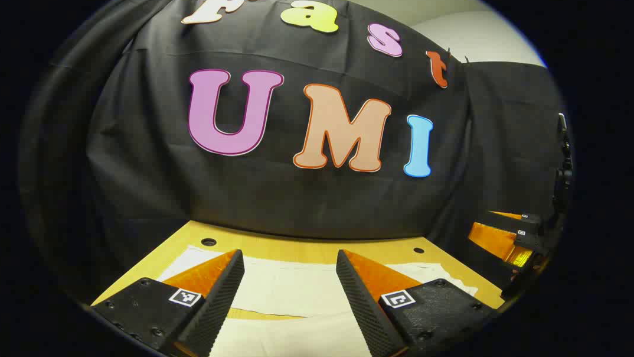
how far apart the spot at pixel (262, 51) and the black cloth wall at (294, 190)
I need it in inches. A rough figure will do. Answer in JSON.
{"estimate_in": 21}
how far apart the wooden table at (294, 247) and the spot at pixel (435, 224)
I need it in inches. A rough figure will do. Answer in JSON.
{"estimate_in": 25}
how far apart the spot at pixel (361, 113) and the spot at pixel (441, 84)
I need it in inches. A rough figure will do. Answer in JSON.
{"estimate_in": 17}
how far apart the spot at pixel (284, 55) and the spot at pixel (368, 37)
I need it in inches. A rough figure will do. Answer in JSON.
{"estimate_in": 13}
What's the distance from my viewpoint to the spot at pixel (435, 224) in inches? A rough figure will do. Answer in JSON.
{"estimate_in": 28}
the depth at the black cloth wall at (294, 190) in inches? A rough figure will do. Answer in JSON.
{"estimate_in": 23}
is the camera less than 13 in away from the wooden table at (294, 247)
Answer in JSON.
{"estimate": false}
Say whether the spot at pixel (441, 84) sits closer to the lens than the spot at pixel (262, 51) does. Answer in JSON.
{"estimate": false}
